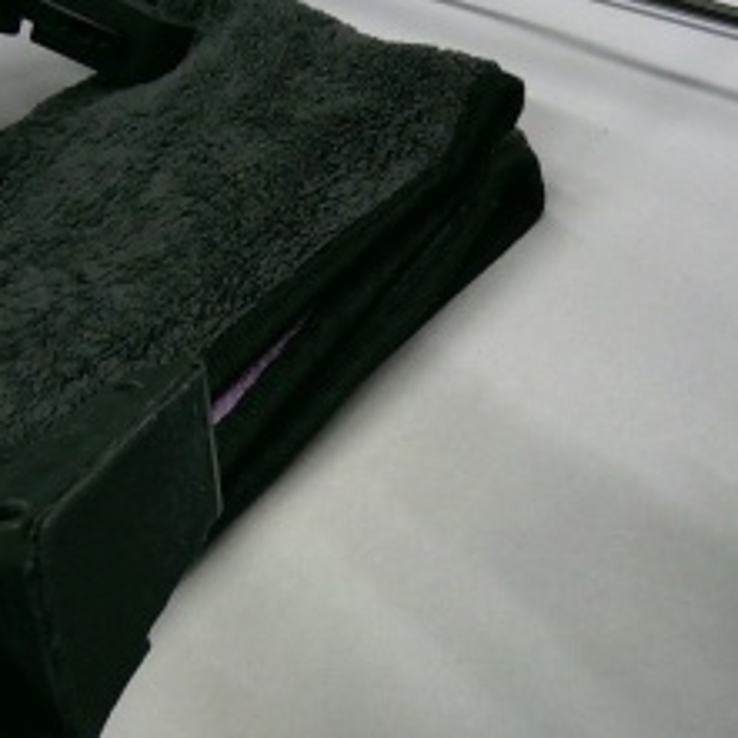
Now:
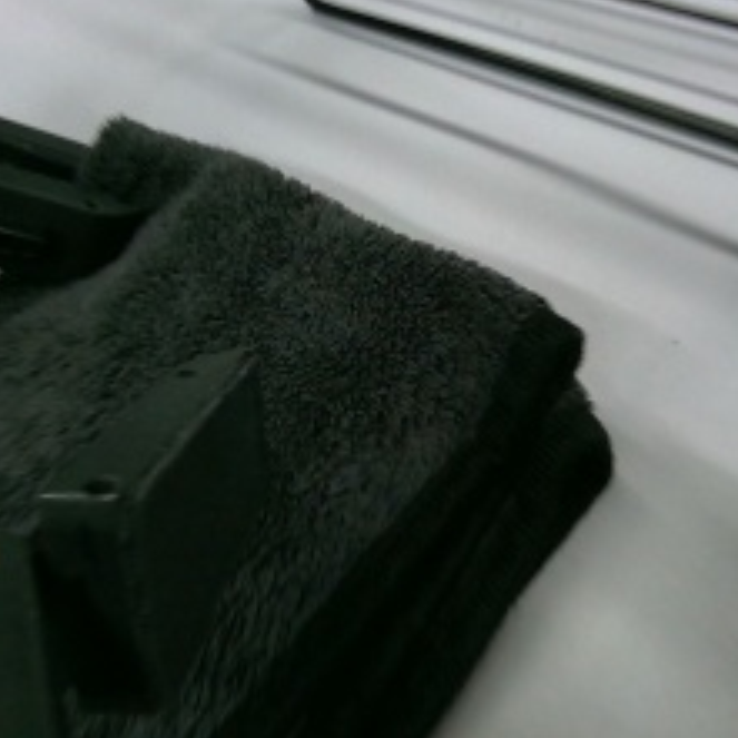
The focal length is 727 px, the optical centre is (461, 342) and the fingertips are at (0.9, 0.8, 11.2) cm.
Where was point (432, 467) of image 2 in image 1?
[405, 180]
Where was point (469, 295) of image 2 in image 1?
[443, 64]
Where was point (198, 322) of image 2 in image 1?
[238, 99]
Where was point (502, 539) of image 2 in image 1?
[455, 235]
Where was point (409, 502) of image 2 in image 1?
[386, 200]
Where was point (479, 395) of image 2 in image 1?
[445, 136]
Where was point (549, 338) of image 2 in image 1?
[497, 82]
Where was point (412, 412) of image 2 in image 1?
[395, 147]
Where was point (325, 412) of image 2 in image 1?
[330, 144]
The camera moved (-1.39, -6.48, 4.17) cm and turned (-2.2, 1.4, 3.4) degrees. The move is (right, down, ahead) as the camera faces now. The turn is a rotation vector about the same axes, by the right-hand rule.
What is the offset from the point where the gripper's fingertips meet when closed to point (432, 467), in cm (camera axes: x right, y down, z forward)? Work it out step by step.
Same point in image 1: (405, 180)
Lens distortion: small
Corrected for the turn = (405, 180) rotated by (2.2, -1.4, -3.4) degrees = (376, 154)
Shift in y = 154 - 467 = -313 px
Pixels from centre = 154 - 342 = -188 px
Depth = (focal length * move down - pixels from centre * move ahead) / shift = (727 * (-6.48) - (-188) * 4.17) / (-313) = (-4710.96 - (-783.96)) / (-313) = -3927 / (-313) = 12.5 cm
Right of the camera = (x - centre x) * depth / focal length = (432 - 461) * 12.5 / 727 = -0.5 cm
Down from the camera = (y - centre y) * depth / focal length = (467 - 342) * 12.5 / 727 = 2.1 cm
Offset = (right, down, depth) - fingertips = (-0.5, 2.1, 12.5) - (0.9, 0.8, 11.2) = (-1.4, 1.3, 1.3) cm
Between the fingers? maybe
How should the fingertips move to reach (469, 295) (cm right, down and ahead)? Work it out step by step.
Same point in image 1: (443, 64)
Lens distortion: small
Corrected for the turn = (443, 64) rotated by (2.2, -1.4, -3.4) degrees = (407, 33)
Shift in y = 33 - 295 = -262 px
Pixels from centre = 33 - 342 = -309 px
Depth = (focal length * move down - pixels from centre * move ahead) / shift = (727 * (-6.48) - (-309) * 4.17) / (-262) = (-4710.96 - (-1288.53)) / (-262) = -3422.43 / (-262) = 13.1 cm
Right of the camera = (x - centre x) * depth / focal length = (469 - 461) * 13.1 / 727 = 0.1 cm
Down from the camera = (y - centre y) * depth / focal length = (295 - 342) * 13.1 / 727 = -0.8 cm
Offset = (right, down, depth) - fingertips = (0.1, -0.8, 13.1) - (0.9, 0.8, 11.2) = (-0.8, -1.6, 1.9) cm
Between the fingers? no
